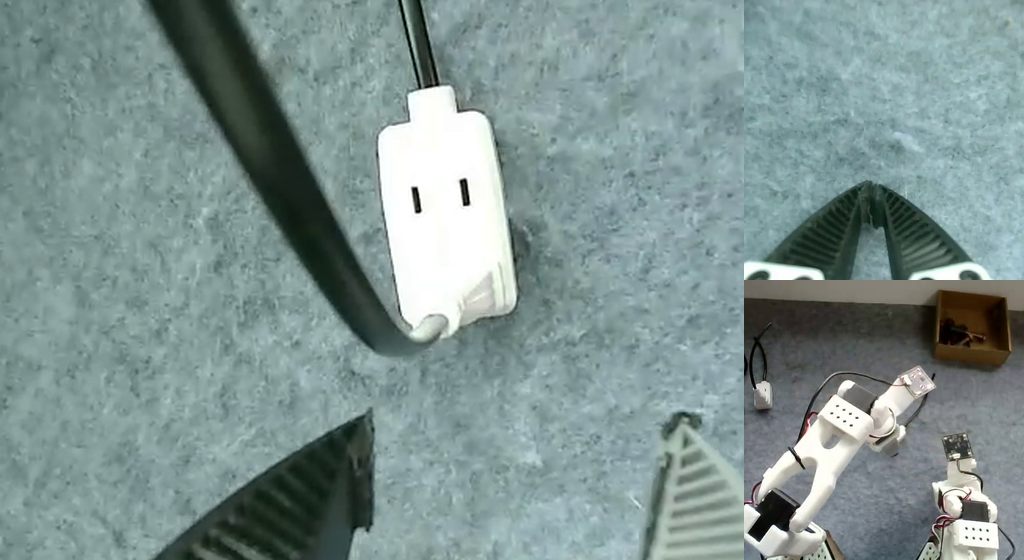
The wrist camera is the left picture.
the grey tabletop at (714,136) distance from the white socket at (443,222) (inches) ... 2.8
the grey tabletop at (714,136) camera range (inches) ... 7.0
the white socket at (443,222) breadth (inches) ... 1.2
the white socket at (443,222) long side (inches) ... 2.2
